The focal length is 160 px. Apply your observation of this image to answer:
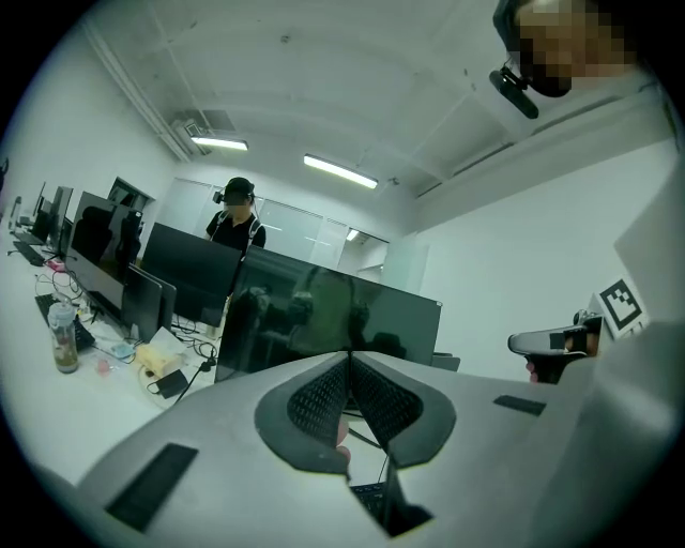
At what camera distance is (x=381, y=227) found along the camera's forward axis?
10.365 ft

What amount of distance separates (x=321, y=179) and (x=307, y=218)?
2.839ft

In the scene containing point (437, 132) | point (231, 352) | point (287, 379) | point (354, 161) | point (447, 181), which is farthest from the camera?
point (354, 161)

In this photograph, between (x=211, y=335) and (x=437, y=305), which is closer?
(x=437, y=305)

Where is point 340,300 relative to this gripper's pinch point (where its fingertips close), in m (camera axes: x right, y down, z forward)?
(-0.019, 0.018, 0.290)

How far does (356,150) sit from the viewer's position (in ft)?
8.273

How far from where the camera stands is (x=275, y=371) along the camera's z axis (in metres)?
0.075

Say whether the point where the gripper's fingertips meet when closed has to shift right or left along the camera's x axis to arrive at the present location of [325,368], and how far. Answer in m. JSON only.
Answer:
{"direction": "left", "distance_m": 0.019}

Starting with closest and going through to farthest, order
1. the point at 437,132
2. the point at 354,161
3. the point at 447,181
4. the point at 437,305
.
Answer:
the point at 437,305 < the point at 437,132 < the point at 447,181 < the point at 354,161

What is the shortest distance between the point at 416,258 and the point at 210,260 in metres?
2.652

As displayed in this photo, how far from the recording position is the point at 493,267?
4.161 ft

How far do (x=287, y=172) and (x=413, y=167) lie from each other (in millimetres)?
2417

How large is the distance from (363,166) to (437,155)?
140.0 centimetres

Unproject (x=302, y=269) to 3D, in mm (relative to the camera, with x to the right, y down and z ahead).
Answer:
(-104, -7, 385)

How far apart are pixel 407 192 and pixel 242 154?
3.620 meters

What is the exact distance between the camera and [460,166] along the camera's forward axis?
2.128 meters

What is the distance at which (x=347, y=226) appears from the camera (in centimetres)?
300.7

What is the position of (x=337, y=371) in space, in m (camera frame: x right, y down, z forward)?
(-0.005, 0.064, 0.093)

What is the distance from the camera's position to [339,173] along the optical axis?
2279mm

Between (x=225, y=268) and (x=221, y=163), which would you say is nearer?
(x=225, y=268)

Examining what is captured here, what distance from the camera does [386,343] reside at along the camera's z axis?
0.417 meters

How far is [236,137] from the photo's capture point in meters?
2.446

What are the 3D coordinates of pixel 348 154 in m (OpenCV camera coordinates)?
(0.058, -2.238, 2.684)

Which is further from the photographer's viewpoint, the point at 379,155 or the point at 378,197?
the point at 378,197

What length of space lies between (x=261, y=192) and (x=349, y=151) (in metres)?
1.805

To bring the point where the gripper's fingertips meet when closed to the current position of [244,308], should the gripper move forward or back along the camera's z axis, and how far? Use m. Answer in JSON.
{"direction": "forward", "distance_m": 0.220}

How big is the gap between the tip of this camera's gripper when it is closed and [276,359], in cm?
31.5
